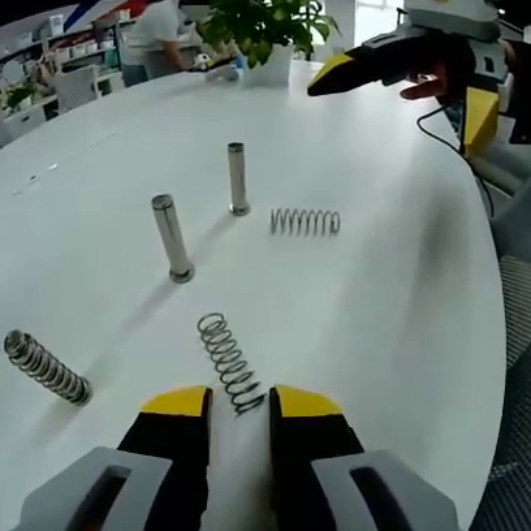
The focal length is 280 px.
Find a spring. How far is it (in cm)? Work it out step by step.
Location: (229, 362)
Opposite edges: (213, 369), (243, 355)
Size in the image = sqrt((243 - 213)^2 + (369 - 355)^2) = 33 px
Real size ≈ 1.7 cm
Depth = focal length * real size / size in the image = 280 * 1.7 / 33 = 14.4 cm
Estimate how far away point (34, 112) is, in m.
1.714
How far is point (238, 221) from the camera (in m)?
0.213
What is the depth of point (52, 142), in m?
0.464
